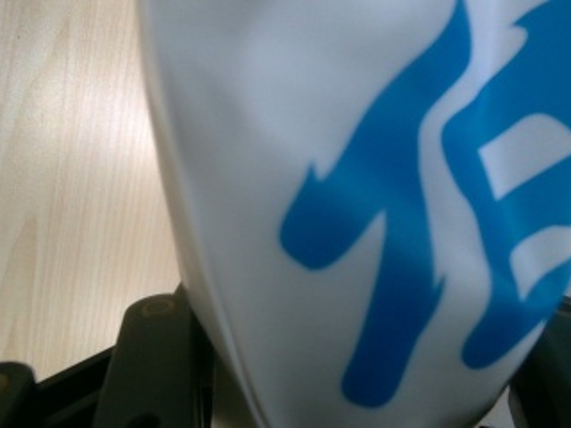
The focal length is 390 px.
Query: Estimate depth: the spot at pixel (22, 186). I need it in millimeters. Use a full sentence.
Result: The depth of the spot at pixel (22, 186) is 152 millimeters.
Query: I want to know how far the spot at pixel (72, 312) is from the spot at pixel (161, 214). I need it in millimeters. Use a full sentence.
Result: distance from the spot at pixel (72, 312) to the spot at pixel (161, 214) is roughly 102 millimeters
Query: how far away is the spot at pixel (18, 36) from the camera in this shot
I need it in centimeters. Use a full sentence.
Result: The z-distance from the camera to the spot at pixel (18, 36) is 13.9 centimeters.
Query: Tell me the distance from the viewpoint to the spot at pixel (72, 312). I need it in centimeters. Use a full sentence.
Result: The spot at pixel (72, 312) sits 19.5 centimeters from the camera.
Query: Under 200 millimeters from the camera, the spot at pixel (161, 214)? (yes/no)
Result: No
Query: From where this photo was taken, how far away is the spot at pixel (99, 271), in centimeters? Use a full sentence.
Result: The camera sees the spot at pixel (99, 271) at a depth of 21.3 centimeters.
